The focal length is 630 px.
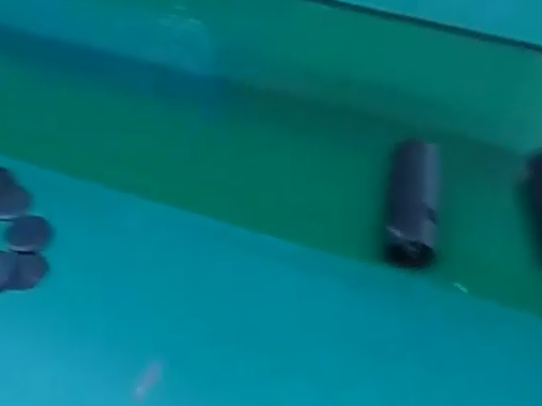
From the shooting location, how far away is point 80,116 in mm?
746

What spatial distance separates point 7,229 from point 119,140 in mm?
167

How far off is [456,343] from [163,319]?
1.081 feet

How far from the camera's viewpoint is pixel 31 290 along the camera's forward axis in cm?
68.4

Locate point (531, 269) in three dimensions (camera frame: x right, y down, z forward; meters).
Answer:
(0.298, 0.076, 0.736)

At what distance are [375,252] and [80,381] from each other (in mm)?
345

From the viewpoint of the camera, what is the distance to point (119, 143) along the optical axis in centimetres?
74.1

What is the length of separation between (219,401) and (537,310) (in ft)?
1.219

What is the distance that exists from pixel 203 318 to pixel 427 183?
1.017ft

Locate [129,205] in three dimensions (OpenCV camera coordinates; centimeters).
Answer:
(-16.5, 0.2, 73.0)

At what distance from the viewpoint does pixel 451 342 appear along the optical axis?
0.717 meters

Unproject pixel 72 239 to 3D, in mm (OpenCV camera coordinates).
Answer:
(-228, 42, 716)

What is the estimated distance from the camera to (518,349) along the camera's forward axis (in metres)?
0.734

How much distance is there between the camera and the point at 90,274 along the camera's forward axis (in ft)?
2.292

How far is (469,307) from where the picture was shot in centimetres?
71.7

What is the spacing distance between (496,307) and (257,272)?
274 mm

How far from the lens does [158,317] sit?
2.286 feet

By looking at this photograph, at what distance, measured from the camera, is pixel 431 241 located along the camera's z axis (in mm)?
701
